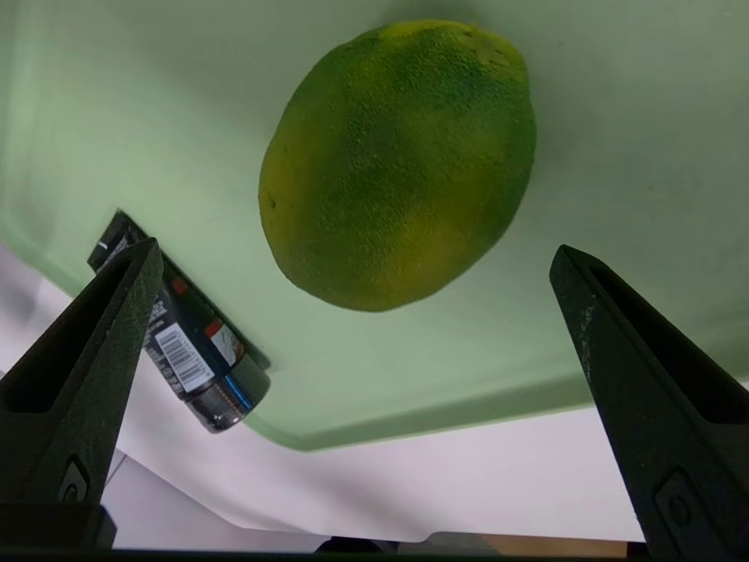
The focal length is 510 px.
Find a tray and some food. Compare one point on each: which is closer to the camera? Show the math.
Tray: pixel (139, 88), depth ≈ 19.7 cm
Food: pixel (399, 161), depth ≈ 10.1 cm
Comparison: 10.1 < 19.7
Answer: food
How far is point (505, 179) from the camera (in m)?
0.105
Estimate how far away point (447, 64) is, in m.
0.097
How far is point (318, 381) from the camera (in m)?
0.307
